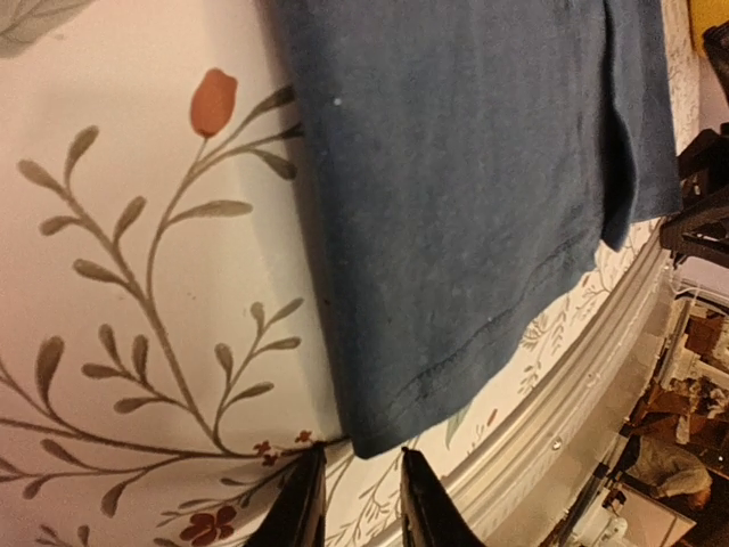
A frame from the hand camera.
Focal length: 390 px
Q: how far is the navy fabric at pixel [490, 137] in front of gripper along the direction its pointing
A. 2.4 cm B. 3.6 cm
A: B. 3.6 cm
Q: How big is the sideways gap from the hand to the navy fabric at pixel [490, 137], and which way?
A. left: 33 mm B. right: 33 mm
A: B. right: 33 mm
